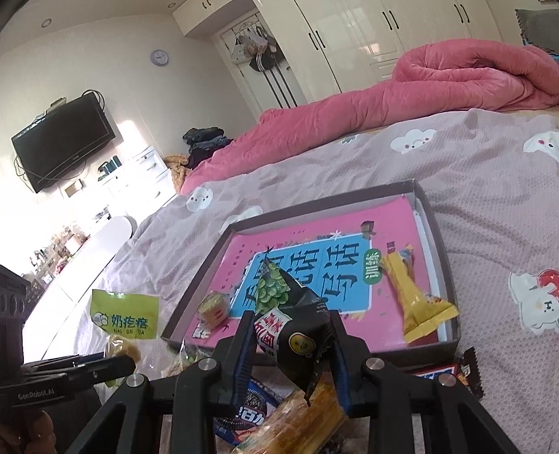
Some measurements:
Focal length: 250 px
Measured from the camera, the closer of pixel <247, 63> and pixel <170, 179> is pixel <170, 179>.
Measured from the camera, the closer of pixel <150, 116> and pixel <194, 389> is pixel <194, 389>.
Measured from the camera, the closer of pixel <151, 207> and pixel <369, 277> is pixel <369, 277>.
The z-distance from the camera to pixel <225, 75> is 2.93 metres.
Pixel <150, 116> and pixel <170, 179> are 0.82 metres apart.
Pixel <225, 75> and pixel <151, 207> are 2.45 metres apart.
